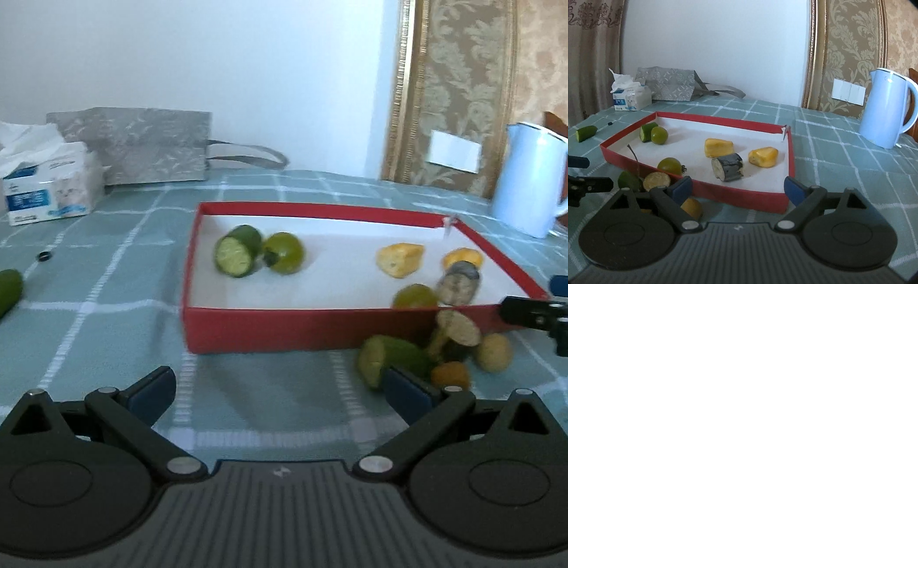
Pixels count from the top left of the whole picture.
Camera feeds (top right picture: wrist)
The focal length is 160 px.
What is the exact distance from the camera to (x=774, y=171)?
0.247 metres

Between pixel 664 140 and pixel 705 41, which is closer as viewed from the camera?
pixel 664 140

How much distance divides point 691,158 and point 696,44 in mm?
749

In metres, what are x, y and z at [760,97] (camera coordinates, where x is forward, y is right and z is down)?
(0.800, 0.113, -0.208)

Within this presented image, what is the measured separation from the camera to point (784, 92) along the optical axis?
2.485 ft

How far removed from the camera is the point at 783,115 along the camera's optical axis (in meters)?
0.499

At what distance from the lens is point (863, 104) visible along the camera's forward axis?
0.582 meters

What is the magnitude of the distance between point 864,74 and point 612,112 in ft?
3.484

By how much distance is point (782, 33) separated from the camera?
639 millimetres

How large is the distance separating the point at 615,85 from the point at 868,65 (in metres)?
1.058

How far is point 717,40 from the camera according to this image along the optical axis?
0.724m

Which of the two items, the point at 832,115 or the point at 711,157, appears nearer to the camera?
the point at 711,157

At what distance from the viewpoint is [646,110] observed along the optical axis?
48.2 cm

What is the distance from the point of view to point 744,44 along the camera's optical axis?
706 mm

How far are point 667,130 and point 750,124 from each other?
0.188 metres

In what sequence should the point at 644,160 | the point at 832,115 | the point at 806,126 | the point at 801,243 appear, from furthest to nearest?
the point at 832,115
the point at 806,126
the point at 644,160
the point at 801,243

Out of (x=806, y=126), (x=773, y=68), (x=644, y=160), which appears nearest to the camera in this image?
(x=644, y=160)

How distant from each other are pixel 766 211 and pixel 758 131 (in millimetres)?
188

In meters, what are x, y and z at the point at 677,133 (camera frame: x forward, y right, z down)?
(0.340, -0.133, -0.012)

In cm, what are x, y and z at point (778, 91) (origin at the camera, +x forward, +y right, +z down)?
(76.2, 20.1, -23.7)

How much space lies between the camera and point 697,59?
793 mm

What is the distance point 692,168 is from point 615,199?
17.9cm

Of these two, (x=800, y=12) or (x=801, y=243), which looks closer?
(x=801, y=243)
